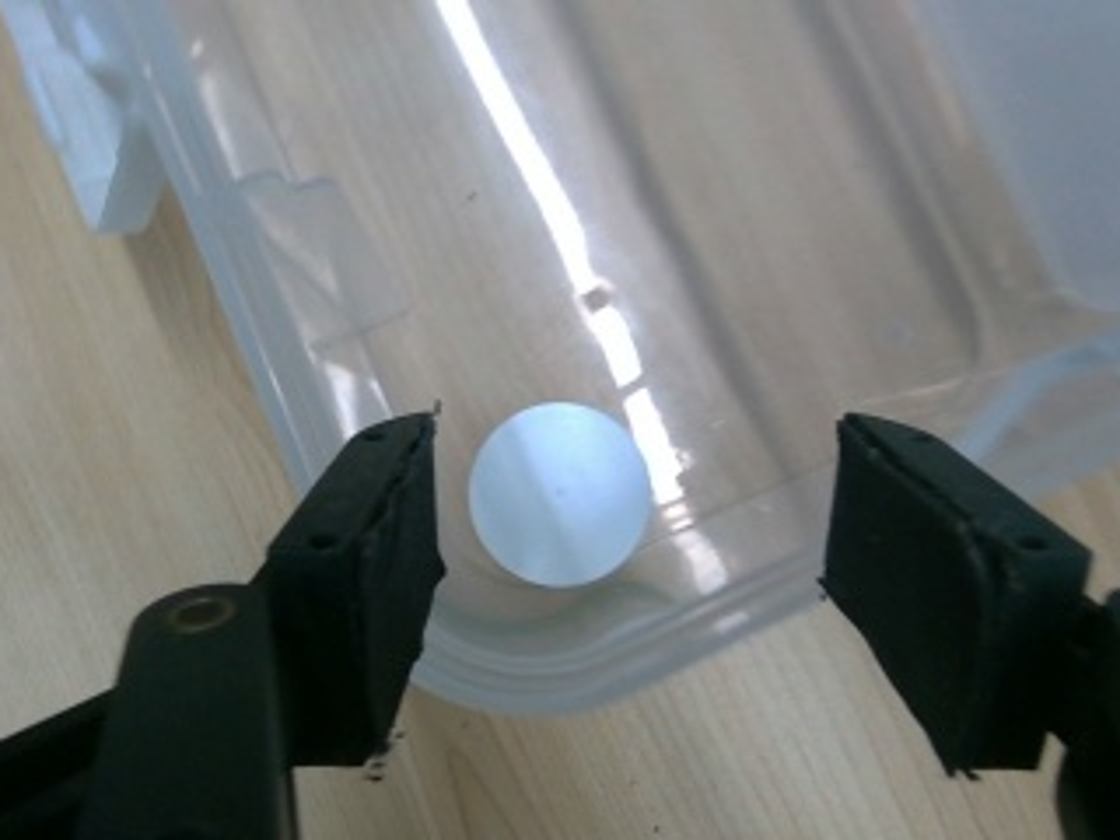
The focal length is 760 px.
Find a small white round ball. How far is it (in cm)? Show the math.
Pixel: (558, 491)
Endpoints: (467, 495), (652, 495)
Size in pixels = 652 - 467 = 185 px
Actual size ~ 3.9 cm
Distance = focal length * actual size / size in pixels = 760 * 3.9 / 185 = 16.0 cm
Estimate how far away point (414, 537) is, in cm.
8.7
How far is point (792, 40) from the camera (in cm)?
23.9
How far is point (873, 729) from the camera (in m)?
0.218
